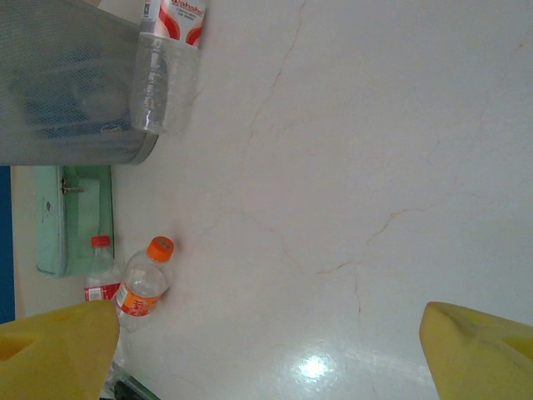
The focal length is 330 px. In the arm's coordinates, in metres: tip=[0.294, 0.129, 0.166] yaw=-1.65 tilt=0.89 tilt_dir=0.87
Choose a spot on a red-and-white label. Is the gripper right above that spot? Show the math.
Red-and-white label: at (175, 20)
Where the gripper would land: (444, 255)
Gap right in the picture ≈ -0.253 m
Gap up in the picture ≈ 0.228 m
Picture right, in the arm's axes = (cos(yaw), sin(yaw)) = (cos(-1.65), sin(-1.65)) = (-0.079, -0.997)
Picture up, in the arm's axes = (-sin(yaw), cos(yaw)) = (0.997, -0.079)
Move = gap right × picture right + gap up × picture up = -0.253 × (-0.079, -0.997) + 0.228 × (0.997, -0.079) = (0.247, 0.234) m
New position = tip + move = (0.294, 0.129) + (0.247, 0.234) = (0.541, 0.363) m
Distance to move = √(0.247² + 0.234²) = 0.340 m
Lined up (within 0.02 m)? 0.340 ≥ 0.02, so no
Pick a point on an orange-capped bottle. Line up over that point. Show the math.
Orange-capped bottle: at (143, 287)
Where the gripper would land: (444, 255)
Gap right in the picture ≈ -0.342 m
Gap up in the picture ≈ -0.079 m
Picture right, in the arm's axes = (cos(yaw), sin(yaw)) = (cos(-1.65), sin(-1.65)) = (-0.079, -0.997)
Picture up, in the arm's axes = (-sin(yaw), cos(yaw)) = (0.997, -0.079)
Move = gap right × picture right + gap up × picture up = -0.342 × (-0.079, -0.997) + (-0.079) × (0.997, -0.079) = (-0.052, 0.347) m
New position = tip + move = (0.294, 0.129) + (-0.052, 0.347) = (0.242, 0.476) m
Distance to move = √((-0.052)² + 0.347²) = 0.351 m
Lined up before the move (within 0.02 m)? 0.351 ≥ 0.02, so no
